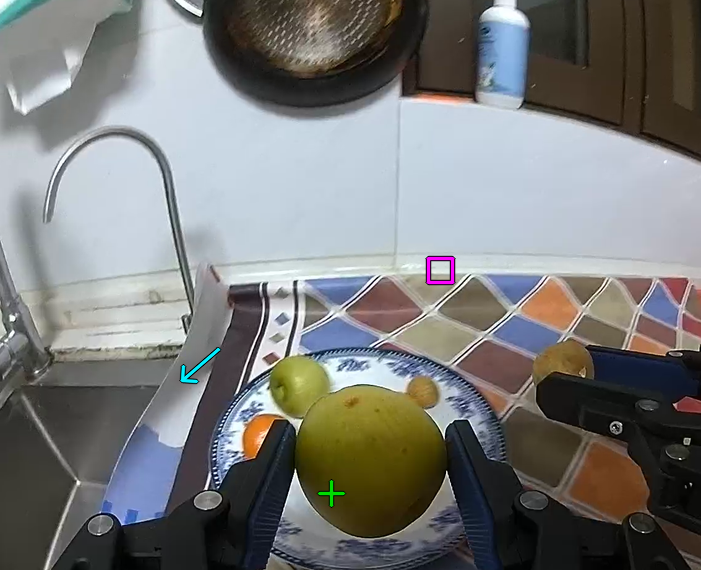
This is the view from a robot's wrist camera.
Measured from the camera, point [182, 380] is 0.31 meters away.
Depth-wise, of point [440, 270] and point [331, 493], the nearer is point [331, 493].
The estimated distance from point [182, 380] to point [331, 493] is 0.26 meters.
